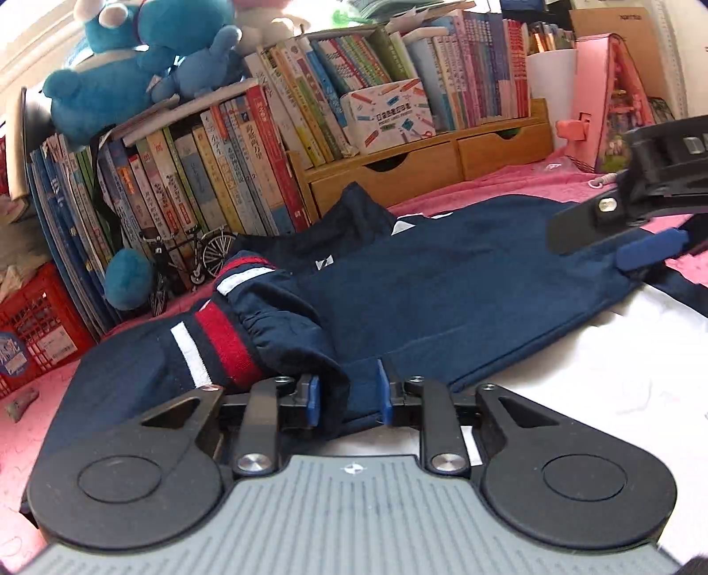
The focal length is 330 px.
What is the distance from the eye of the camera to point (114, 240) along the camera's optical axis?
0.34 m

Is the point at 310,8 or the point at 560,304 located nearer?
the point at 560,304

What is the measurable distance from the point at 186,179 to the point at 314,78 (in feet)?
0.77

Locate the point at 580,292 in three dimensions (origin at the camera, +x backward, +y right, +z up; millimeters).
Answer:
(-172, 142, -4)

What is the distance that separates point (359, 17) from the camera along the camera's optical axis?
429 mm

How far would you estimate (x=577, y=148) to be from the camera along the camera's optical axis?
0.42 metres

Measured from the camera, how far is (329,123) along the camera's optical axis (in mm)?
456

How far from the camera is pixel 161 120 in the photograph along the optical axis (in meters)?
0.34

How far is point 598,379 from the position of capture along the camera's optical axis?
13.0cm

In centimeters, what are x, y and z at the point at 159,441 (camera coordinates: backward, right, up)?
(-6.0, -4.4, -3.5)

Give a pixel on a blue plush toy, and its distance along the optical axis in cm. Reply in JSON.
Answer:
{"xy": [110, 88], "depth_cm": 28.3}

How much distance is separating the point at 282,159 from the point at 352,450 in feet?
1.19

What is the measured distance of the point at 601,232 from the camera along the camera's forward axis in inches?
3.32

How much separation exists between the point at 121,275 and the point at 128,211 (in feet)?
0.31

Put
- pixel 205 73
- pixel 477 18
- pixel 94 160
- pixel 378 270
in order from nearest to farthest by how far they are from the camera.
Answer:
pixel 378 270 < pixel 94 160 < pixel 205 73 < pixel 477 18

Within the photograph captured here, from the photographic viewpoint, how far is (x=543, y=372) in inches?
5.83

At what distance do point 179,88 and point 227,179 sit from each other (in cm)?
15.4

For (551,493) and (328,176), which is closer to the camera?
(551,493)
